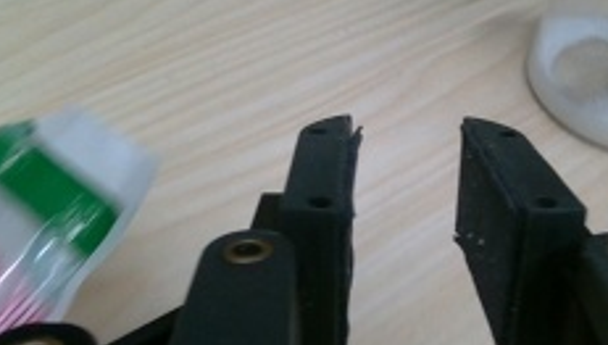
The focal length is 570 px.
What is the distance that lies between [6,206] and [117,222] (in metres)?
0.024

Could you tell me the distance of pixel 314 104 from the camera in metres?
0.225

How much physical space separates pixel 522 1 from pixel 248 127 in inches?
6.00

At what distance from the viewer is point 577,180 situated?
0.677 ft

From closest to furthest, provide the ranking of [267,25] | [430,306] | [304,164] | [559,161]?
[304,164] → [430,306] → [559,161] → [267,25]

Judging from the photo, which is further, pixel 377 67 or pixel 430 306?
pixel 377 67

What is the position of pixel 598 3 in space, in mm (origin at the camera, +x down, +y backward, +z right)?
(-58, -184, 101)

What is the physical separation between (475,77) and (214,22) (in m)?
0.114

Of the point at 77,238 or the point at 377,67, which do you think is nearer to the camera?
the point at 77,238

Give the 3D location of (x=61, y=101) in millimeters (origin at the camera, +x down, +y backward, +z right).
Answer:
(-26, -222, -89)

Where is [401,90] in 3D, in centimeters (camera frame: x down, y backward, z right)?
(-3.3, -23.0, 4.0)

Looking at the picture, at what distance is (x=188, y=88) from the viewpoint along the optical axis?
0.228 meters

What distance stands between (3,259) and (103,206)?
2.1 cm

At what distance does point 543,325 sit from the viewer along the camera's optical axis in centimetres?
8.0

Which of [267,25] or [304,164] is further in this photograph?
[267,25]

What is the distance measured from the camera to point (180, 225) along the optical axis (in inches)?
7.57

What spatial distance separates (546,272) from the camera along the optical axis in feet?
0.253

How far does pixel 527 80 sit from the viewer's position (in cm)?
23.7

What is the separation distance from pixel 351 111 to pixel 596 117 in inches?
3.74

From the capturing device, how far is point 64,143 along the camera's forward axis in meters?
0.121

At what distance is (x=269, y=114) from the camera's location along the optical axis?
0.725 ft

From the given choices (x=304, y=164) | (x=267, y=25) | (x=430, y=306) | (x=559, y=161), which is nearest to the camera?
(x=304, y=164)
